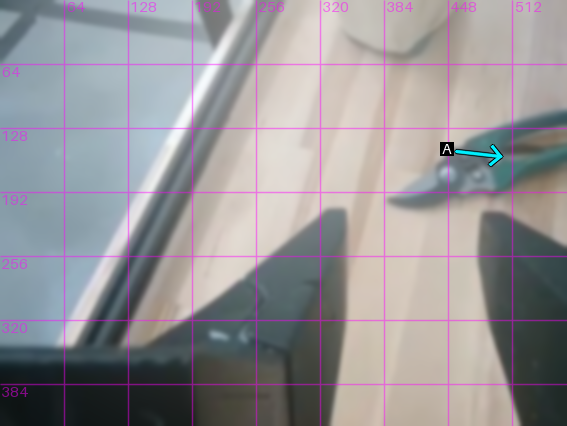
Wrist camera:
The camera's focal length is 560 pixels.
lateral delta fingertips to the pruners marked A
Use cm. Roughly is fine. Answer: Right: 9 centimeters
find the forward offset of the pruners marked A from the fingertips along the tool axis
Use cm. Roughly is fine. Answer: 31 centimeters
